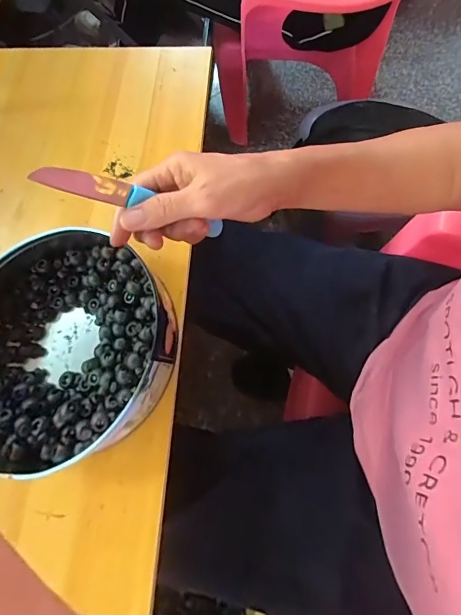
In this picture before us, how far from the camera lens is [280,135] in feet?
3.301

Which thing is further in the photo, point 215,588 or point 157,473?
point 215,588

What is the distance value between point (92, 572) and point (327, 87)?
108.8cm

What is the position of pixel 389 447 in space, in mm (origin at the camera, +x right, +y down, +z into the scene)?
(136, 104, 384)

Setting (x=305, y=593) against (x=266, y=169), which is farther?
(x=305, y=593)

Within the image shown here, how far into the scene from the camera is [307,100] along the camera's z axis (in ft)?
3.295

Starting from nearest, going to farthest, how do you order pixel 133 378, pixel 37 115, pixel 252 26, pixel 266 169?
pixel 266 169 → pixel 133 378 → pixel 37 115 → pixel 252 26

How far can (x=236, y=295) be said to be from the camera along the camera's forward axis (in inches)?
20.99

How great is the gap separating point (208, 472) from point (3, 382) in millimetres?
240

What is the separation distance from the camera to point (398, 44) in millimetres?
967

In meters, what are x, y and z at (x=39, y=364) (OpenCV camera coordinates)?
(-0.187, 0.043, 0.430)

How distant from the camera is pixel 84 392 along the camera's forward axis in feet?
1.347

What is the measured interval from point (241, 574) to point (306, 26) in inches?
30.46

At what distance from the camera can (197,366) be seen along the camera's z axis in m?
0.971

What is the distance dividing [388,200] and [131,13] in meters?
1.009

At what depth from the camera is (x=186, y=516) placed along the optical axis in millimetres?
478

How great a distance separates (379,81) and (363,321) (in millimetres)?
815

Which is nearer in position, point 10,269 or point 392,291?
point 10,269

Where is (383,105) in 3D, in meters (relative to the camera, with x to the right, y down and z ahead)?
(0.276, -0.360, 0.621)

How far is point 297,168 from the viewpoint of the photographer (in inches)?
11.60

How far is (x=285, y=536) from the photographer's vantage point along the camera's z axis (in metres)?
0.496

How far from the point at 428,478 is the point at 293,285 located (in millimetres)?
284

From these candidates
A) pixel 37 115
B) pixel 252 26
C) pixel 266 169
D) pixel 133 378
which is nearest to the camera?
pixel 266 169
